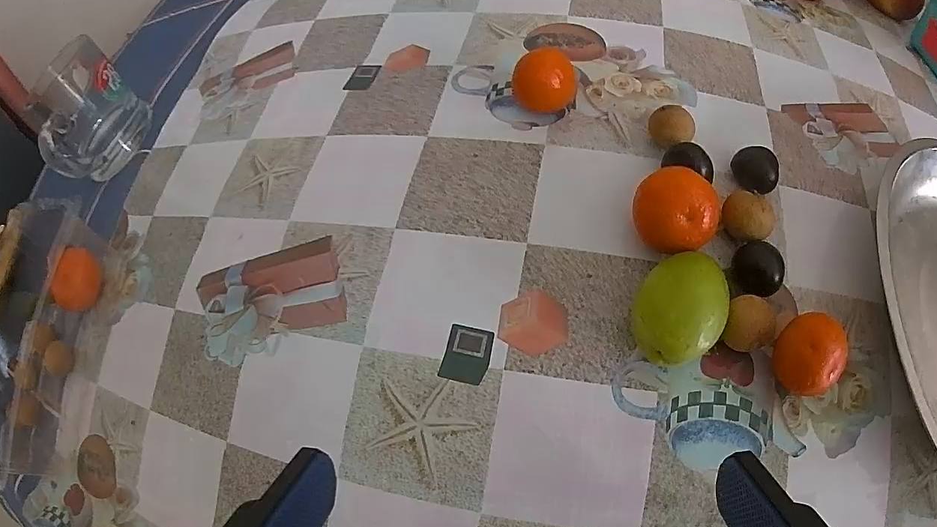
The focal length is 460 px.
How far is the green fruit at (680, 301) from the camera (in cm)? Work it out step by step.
True size: about 4.4 cm
Endpoints: (680, 253), (680, 363)
Apparent size = 363 - 253 = 110 px
Distance = focal length * true size / apparent size = 460 * 4.4 / 110 = 18.4 cm
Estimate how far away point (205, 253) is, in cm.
22.7
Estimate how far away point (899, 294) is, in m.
0.20
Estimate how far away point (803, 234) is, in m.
0.21
